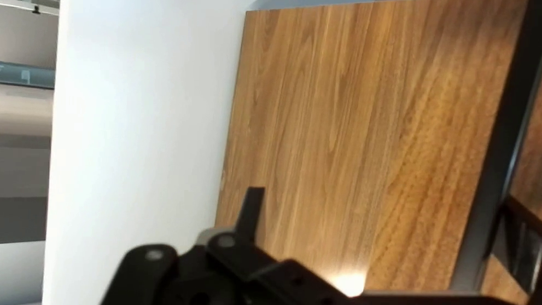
proximity winner the surface at <24, 116> vs the surface at <475, 231>: surface at <475, 231>
larger camera distance the surface at <468, 301> or the surface at <95, 149>: surface at <95, 149>
the surface at <24, 116> / the surface at <142, 187> distance (mm): 4645
the surface at <475, 231> → the surface at <140, 61> length (mm): 721
the surface at <142, 187> camera range (mm): 832
the surface at <140, 61> camera distance (mm): 763
distance between the surface at <95, 149> and the surface at <468, 301> (mm): 789
